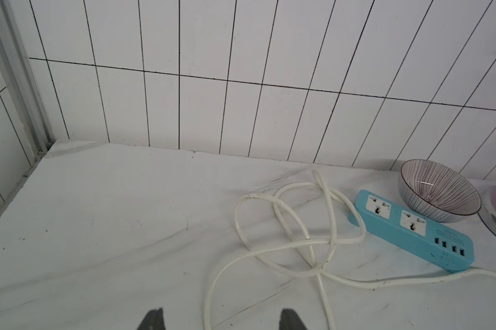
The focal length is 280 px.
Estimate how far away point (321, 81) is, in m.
0.448
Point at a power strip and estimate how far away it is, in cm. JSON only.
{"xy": [425, 238], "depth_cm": 39.5}
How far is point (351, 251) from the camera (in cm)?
40.5
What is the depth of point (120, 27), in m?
0.404
